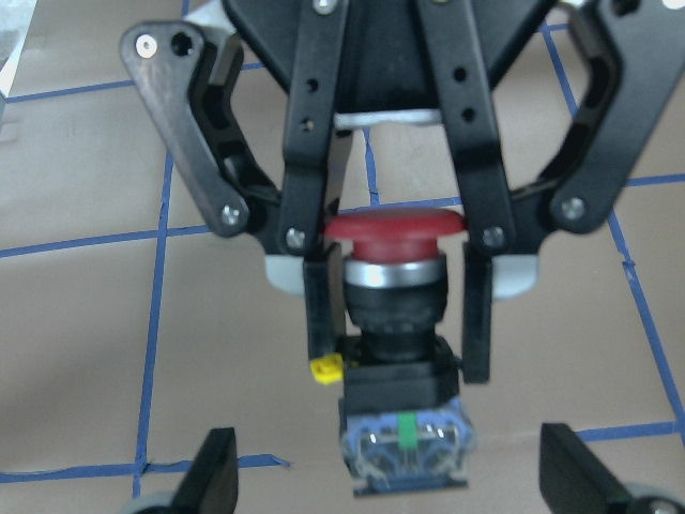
**So how far away from us is point [247, 226] in this picture? I need it in cm.**
14.8

**How far off is point [195, 473] from whoever took this picture? I need it in cm.**
11.9

**I want to know how far point [602, 312] is from the camera. I need it in cm.**
47.0

**Of the two, point [47, 398] and point [591, 499], which one is farther back?**
point [47, 398]

**What is the true 3D distance from point [602, 312] to point [635, 469]? I need it in cm.**
13.8

